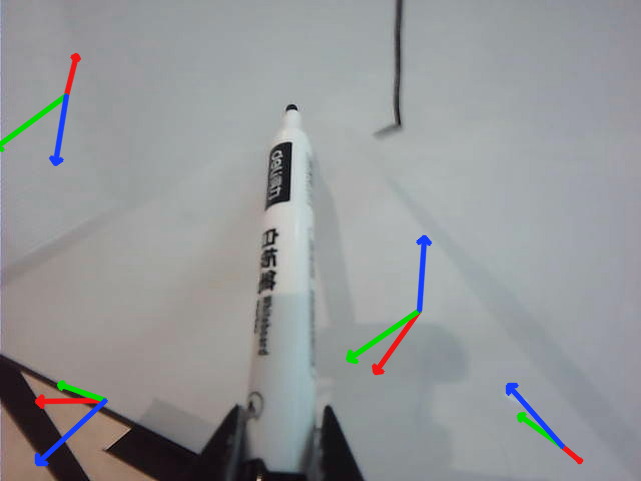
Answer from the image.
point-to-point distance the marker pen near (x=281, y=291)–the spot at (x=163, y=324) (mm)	292
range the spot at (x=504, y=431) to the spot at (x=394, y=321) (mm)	82
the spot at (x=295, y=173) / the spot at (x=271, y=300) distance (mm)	46
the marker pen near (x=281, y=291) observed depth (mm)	110
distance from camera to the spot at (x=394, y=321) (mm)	241
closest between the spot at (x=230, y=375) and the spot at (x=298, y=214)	spot at (x=298, y=214)
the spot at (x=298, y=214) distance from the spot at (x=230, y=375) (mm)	267
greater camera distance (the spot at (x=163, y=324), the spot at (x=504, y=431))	spot at (x=163, y=324)
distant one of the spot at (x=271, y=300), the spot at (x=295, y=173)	spot at (x=295, y=173)
